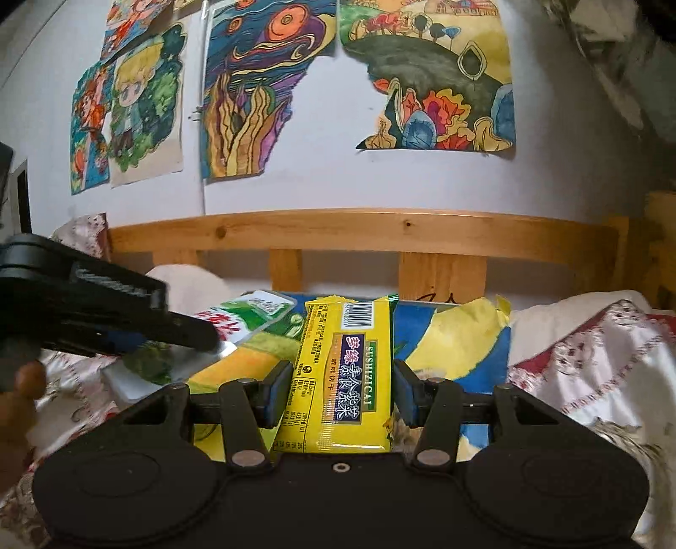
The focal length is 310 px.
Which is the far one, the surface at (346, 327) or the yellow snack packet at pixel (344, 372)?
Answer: The surface at (346, 327)
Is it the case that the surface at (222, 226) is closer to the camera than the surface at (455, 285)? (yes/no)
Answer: No
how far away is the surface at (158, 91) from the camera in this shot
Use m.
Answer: 0.477 metres
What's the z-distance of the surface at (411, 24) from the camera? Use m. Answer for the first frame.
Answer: 0.343 metres
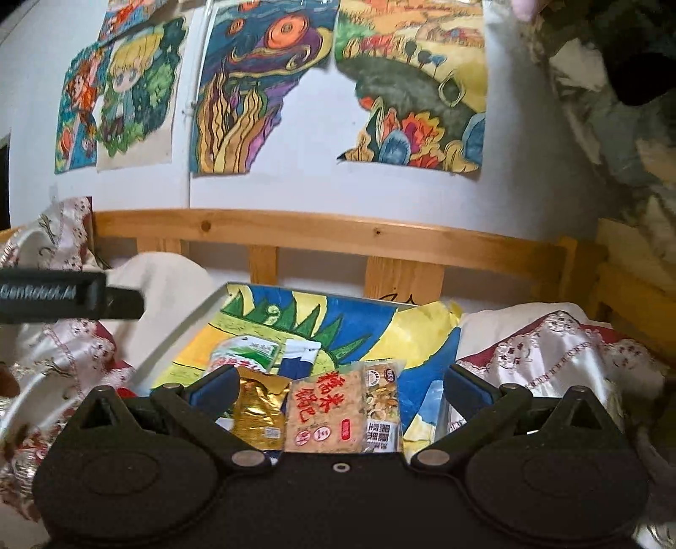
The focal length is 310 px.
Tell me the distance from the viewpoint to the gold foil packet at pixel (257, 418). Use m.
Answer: 0.284 metres
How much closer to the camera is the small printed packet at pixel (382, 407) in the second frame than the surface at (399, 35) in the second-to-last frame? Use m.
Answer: 0.080 metres
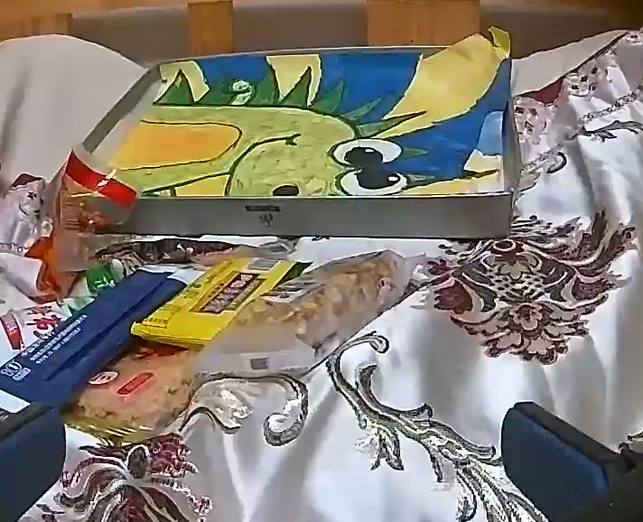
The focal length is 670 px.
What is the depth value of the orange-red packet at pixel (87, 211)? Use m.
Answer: 0.443 metres
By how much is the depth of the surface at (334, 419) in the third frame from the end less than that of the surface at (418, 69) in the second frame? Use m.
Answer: 0.302 metres
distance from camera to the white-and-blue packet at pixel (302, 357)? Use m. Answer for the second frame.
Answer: 0.372 metres
